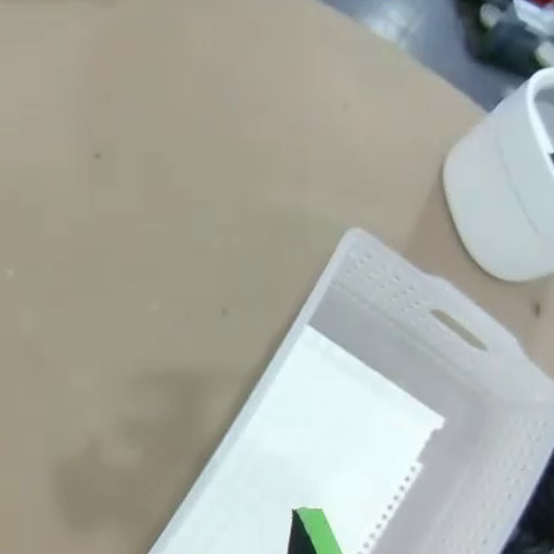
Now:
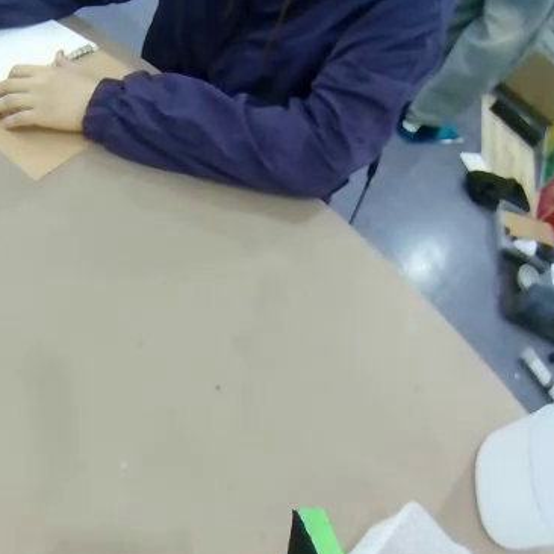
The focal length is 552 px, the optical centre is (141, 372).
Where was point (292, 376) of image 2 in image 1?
[187, 121]
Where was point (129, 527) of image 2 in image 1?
[33, 339]
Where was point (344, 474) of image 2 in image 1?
[276, 219]
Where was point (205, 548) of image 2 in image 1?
[124, 341]
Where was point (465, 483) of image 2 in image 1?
[436, 208]
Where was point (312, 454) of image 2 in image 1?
[231, 203]
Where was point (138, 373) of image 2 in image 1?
[6, 167]
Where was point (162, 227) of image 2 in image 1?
[5, 13]
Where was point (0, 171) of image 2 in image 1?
out of view
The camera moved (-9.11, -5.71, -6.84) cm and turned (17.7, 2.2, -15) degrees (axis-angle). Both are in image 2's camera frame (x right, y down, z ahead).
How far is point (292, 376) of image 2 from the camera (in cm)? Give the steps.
Same point in image 1: (187, 121)
Lens distortion: too large to triangulate
Depth by eye ≈ 51.2 cm
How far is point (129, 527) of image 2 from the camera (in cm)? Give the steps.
Same point in image 1: (33, 339)
Lens distortion: small
Corrected for the turn = (33, 339) rotated by (-17.7, -2.2, 15) degrees = (-2, 480)
Disparity in x = -2 − 129 = -131 px
Pixels from centre = -2 − 141 = -143 px
Depth = (focal length × move right − pixels from centre × move ahead) ÷ disparity = (552 × (-9.11) − (-143) × (-6.84)) ÷ (-131) = (-5028.72 − 978.12) ÷ (-131) = -6006.84 ÷ (-131) = 45.9 cm
